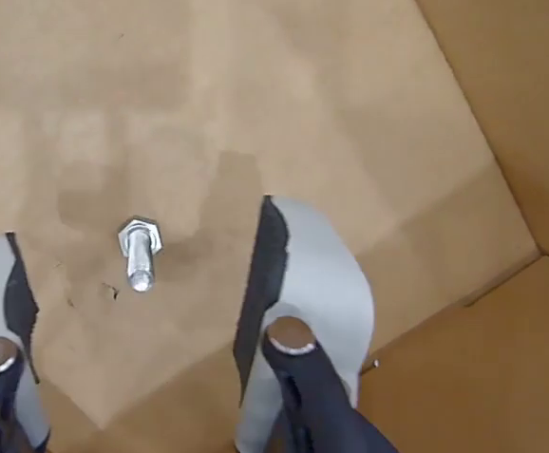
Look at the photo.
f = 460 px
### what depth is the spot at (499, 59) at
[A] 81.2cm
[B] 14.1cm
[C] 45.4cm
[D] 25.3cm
[B]

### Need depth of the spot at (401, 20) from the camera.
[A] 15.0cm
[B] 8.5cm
[A]

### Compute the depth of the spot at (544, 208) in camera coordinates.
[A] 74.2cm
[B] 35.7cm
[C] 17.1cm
[C]

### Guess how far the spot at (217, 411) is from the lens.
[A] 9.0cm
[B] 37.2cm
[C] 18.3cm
[C]

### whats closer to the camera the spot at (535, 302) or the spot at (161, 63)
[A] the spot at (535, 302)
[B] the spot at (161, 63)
[B]

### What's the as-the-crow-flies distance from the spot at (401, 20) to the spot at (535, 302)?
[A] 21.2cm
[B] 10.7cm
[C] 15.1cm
[B]

